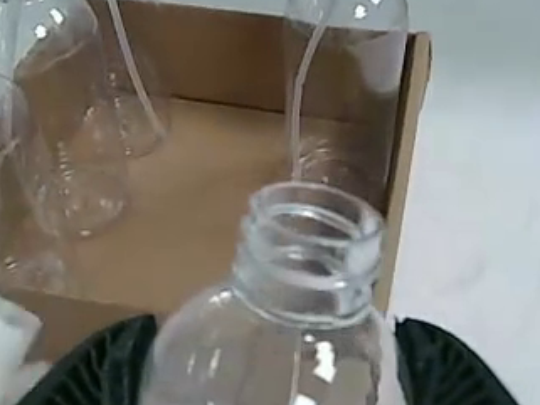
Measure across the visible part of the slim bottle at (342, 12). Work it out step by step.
True span ~ 4.0 cm
Edges: (287, 8), (408, 18)
Span in pixels = sqrt((408 - 287)**2 + (18 - 8)**2) = 121 px
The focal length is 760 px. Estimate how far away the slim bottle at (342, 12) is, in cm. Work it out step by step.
Depth = focal length * true span / span in pixels = 760 * 4.0 / 121 = 25.1 cm
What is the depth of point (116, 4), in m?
0.286
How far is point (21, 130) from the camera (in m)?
0.214
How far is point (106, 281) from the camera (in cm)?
28.2
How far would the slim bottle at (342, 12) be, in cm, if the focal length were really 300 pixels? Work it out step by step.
Depth = focal length * true span / span in pixels = 300 * 4.0 / 121 = 9.9 cm
